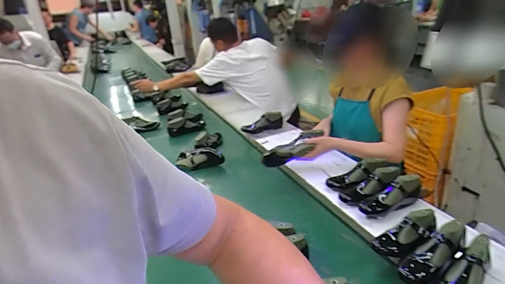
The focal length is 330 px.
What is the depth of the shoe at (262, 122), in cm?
181.0
